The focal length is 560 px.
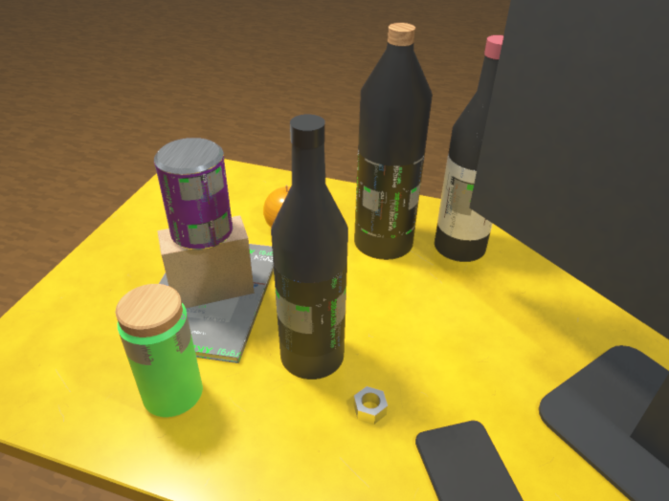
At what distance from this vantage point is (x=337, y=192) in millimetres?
932

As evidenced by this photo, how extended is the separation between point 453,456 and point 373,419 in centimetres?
8.7

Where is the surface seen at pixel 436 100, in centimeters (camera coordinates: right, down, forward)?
(50.7, -74.2, 277.7)

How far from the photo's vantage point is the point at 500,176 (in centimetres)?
62.9

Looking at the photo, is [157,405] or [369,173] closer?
[157,405]

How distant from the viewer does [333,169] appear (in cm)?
226.7

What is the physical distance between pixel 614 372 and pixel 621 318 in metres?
0.10

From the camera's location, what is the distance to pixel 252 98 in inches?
109.47

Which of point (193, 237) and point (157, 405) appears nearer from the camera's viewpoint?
point (157, 405)

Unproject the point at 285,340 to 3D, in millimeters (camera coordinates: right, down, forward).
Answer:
(-53, 99, 614)

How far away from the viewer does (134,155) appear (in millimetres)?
2337

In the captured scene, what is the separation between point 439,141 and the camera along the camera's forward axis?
246.1 centimetres

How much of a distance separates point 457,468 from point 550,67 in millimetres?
393

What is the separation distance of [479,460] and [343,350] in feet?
0.61

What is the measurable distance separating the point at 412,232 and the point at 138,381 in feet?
1.36

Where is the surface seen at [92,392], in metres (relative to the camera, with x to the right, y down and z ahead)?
(-0.268, 0.157, 0.621)

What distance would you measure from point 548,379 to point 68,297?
1.992ft

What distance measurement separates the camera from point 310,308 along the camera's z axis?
56.5cm

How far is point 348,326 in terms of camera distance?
70.2 cm

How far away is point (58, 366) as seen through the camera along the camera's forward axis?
2.125 feet
